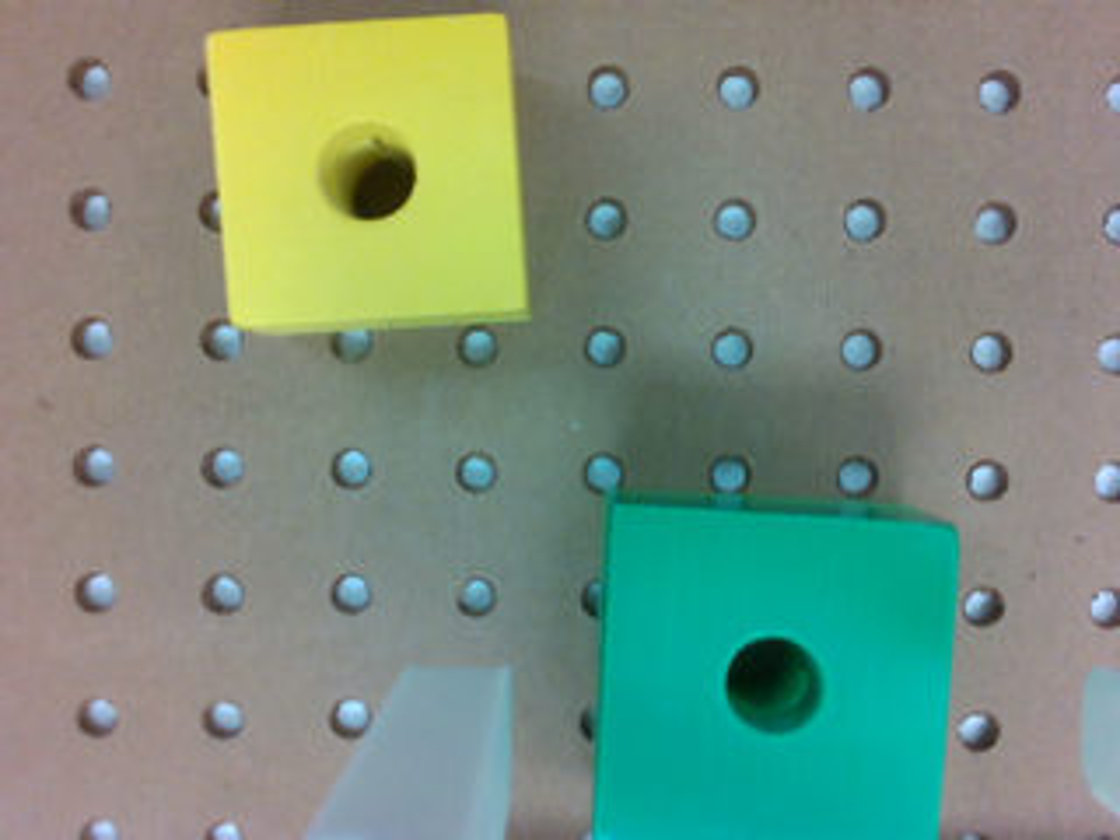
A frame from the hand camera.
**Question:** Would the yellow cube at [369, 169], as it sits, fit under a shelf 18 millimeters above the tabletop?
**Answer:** No

